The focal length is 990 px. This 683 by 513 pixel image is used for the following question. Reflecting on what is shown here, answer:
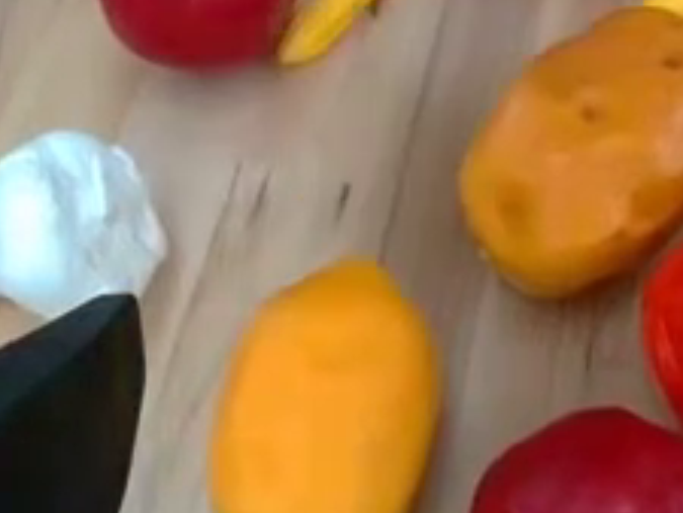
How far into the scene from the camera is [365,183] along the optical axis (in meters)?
0.318

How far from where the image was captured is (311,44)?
1.091 feet

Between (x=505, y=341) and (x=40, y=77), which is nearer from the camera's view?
(x=505, y=341)

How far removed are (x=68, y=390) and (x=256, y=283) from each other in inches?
8.72

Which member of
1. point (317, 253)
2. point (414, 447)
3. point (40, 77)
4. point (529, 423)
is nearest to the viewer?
point (414, 447)

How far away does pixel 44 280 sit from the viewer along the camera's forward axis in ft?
0.872

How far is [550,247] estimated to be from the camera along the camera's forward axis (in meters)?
0.260

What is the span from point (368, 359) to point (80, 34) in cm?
18.4

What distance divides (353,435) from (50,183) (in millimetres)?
110

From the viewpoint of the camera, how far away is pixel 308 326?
9.72 inches

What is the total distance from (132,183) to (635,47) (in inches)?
5.89

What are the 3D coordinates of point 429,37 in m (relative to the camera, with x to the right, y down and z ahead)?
(0.031, -0.077, 0.338)

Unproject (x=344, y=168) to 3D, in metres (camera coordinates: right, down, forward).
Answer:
(0.001, -0.029, 0.321)

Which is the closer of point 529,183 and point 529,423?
point 529,183

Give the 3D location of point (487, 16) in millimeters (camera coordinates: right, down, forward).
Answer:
(51, -85, 340)

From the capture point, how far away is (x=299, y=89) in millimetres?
335

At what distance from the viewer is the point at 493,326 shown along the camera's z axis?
29.5cm

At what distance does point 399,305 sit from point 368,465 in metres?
0.042

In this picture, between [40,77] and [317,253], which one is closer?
[317,253]

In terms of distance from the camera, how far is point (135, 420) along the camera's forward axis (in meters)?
0.108

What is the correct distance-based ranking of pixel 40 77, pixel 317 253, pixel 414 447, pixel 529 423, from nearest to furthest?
pixel 414 447 → pixel 529 423 → pixel 317 253 → pixel 40 77

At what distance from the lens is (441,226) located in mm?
310

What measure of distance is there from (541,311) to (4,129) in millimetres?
192
